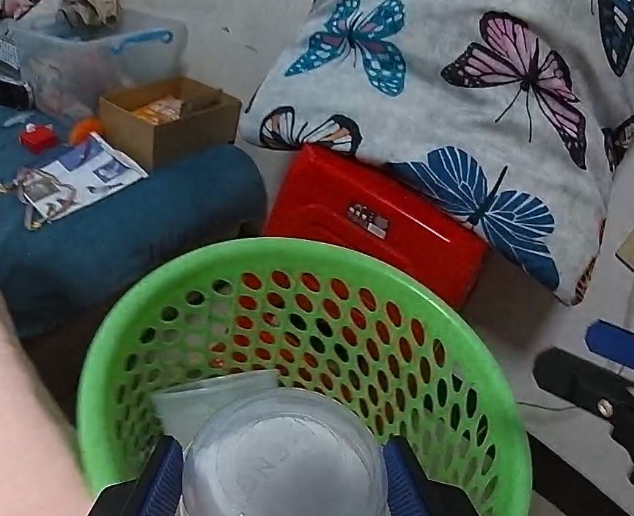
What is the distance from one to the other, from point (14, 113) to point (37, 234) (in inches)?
22.61

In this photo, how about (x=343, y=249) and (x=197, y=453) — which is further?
(x=343, y=249)

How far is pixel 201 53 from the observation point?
1.022 m

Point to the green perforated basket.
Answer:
(443,347)

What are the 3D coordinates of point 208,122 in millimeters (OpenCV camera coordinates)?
(-232, -306, 953)

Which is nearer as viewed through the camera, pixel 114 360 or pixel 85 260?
pixel 114 360

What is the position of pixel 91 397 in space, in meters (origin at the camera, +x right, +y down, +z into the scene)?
(-0.110, 0.065, 0.193)

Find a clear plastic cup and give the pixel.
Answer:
(281,498)

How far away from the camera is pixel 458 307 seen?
1.831 feet

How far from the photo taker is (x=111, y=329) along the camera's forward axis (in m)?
0.229

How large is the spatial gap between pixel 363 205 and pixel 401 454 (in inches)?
18.44

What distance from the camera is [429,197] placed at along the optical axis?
540 mm

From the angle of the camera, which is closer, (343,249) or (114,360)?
(114,360)

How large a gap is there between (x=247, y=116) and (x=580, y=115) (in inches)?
20.06

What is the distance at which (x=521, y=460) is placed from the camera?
24.1 cm

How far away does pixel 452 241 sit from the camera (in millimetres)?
519

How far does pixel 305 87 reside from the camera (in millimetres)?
642

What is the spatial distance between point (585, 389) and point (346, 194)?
44.4 cm

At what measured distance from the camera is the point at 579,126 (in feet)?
1.654
